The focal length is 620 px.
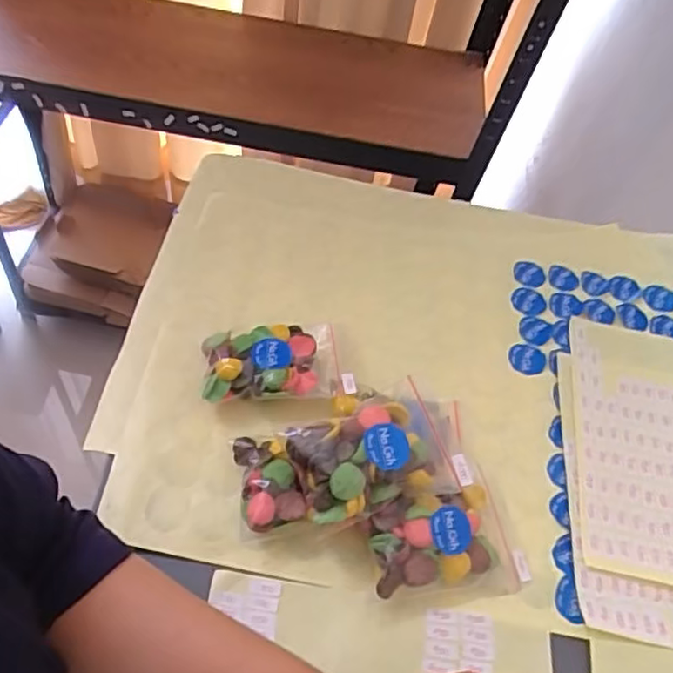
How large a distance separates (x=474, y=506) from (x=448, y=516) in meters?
0.031

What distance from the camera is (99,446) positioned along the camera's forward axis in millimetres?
406

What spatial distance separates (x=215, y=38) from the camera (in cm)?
108.7

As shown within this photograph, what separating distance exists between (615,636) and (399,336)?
9.62 inches

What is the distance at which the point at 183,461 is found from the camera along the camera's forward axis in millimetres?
406

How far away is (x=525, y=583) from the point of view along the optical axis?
0.397m

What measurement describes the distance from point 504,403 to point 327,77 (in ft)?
2.621

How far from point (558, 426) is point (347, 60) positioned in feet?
2.763

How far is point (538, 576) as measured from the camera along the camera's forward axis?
1.318ft

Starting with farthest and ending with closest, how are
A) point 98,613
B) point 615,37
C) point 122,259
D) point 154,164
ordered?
1. point 154,164
2. point 122,259
3. point 615,37
4. point 98,613

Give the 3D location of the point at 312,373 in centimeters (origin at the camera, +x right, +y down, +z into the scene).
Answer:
(-1.7, 2.6, 43.7)

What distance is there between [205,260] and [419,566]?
29.7 cm

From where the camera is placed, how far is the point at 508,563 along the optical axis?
1.313 feet

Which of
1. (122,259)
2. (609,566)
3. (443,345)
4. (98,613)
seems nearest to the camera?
(98,613)

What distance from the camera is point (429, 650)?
366mm

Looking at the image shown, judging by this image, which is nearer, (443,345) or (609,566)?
(609,566)

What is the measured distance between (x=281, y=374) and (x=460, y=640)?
0.202 m

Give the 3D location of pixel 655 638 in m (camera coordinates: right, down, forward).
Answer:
(0.194, 0.185, 0.388)

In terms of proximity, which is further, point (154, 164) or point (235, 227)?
point (154, 164)

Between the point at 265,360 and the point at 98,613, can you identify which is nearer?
the point at 98,613

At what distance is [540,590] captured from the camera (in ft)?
1.303

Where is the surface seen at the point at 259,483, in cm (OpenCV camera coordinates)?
(-4.8, 9.2, 37.9)

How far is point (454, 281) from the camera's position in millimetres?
539
